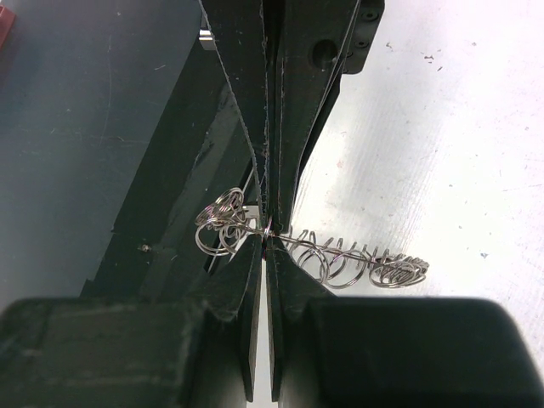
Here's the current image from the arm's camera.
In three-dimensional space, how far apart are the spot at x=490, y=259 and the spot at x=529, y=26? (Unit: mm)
Approx. 224 mm.
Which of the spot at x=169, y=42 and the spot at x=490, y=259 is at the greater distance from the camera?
The spot at x=169, y=42.
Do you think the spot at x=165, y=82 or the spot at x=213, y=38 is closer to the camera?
The spot at x=213, y=38.
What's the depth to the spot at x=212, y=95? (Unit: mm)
Approx. 398 mm.
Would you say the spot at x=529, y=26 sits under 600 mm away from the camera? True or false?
True.
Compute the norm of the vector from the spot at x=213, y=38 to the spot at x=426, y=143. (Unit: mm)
Approx. 280 mm.
